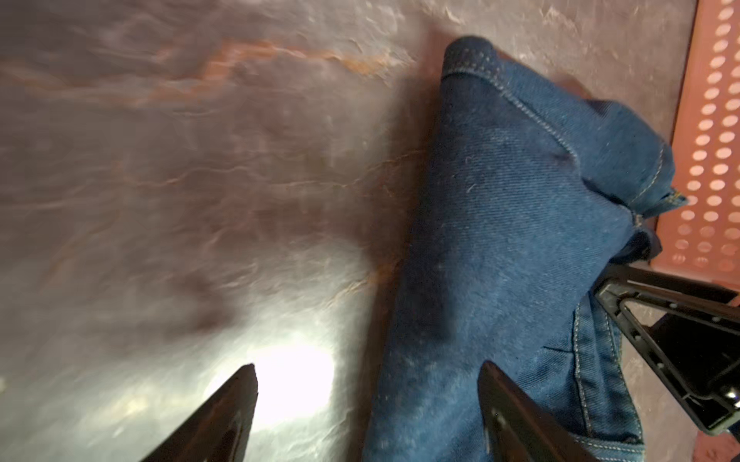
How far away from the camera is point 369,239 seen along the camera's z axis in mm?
139

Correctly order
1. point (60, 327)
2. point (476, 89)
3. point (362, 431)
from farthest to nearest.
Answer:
point (362, 431) > point (476, 89) > point (60, 327)

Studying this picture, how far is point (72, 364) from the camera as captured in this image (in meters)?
0.092

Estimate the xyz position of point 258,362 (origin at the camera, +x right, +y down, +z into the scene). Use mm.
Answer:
(-50, 58, 120)

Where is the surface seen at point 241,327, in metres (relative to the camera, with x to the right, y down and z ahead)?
(-0.056, 0.041, 0.115)

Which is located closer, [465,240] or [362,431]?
[465,240]

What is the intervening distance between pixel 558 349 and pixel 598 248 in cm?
8.4

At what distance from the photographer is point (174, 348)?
10.5cm

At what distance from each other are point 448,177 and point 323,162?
5.9 centimetres

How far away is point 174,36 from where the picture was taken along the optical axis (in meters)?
0.095

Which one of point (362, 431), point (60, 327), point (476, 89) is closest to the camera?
point (60, 327)

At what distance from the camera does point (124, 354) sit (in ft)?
0.322

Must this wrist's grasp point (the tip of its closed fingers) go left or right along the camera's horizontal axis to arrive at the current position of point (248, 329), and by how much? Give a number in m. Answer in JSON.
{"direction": "left", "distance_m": 0.053}

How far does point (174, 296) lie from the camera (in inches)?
4.06

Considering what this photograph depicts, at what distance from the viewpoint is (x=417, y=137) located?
14.5cm

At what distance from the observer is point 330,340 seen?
0.135 m

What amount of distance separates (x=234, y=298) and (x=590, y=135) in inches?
8.70

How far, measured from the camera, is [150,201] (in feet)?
0.318

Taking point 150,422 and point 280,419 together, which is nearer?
point 150,422

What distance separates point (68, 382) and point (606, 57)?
38.2cm

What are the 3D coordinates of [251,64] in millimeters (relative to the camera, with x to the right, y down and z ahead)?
(-48, -63, 107)

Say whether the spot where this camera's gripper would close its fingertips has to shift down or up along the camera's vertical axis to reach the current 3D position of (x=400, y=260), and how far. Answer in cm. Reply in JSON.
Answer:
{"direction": "up", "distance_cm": 3.4}

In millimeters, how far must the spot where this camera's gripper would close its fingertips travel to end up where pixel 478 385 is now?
41

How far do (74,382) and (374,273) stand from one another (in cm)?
12.2

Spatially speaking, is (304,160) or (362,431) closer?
(304,160)

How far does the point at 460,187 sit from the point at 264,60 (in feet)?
0.326

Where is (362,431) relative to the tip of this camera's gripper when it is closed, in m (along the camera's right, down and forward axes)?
(-0.002, 0.058, 0.056)
